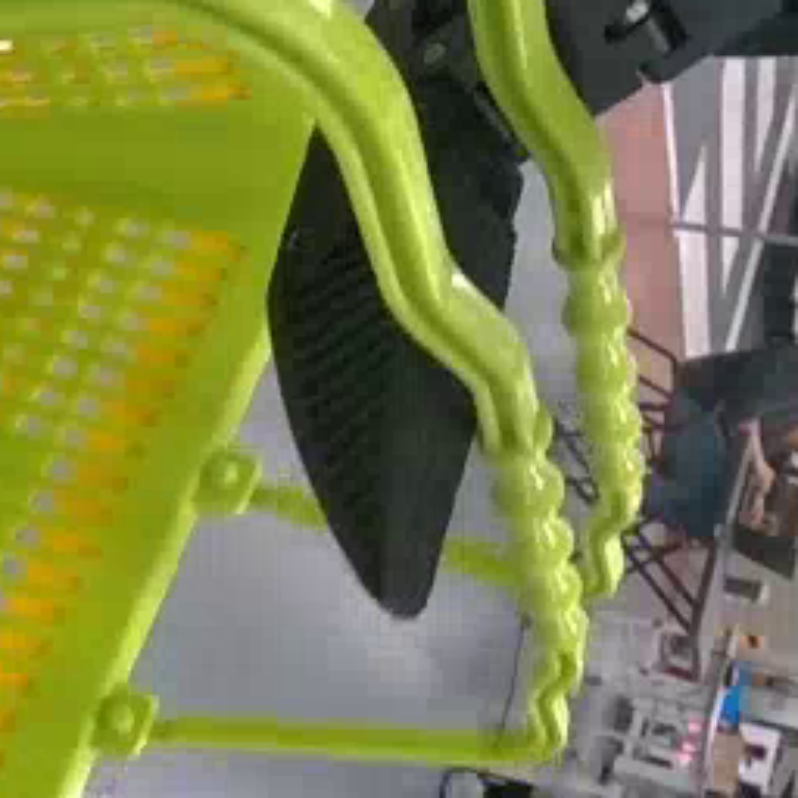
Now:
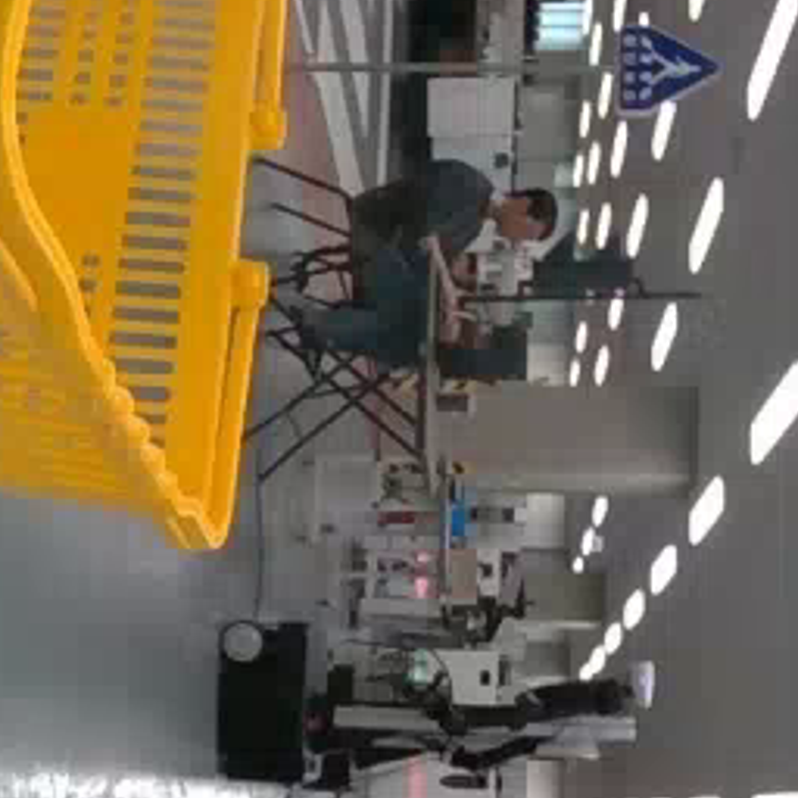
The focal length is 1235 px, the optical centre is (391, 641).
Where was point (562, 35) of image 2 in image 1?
out of view
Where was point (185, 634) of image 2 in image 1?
[406, 769]
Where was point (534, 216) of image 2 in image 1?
out of view
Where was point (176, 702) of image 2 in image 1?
out of view
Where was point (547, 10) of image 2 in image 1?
out of view
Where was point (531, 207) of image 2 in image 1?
out of view
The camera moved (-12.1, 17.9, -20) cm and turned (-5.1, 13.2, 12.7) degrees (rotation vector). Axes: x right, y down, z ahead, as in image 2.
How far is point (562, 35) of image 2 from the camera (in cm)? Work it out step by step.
Same point in image 1: out of view, so can't triangulate
Depth ≈ 828.9 cm
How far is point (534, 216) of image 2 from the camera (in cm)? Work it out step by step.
Same point in image 1: out of view, so can't triangulate
Depth ≈ 504.0 cm
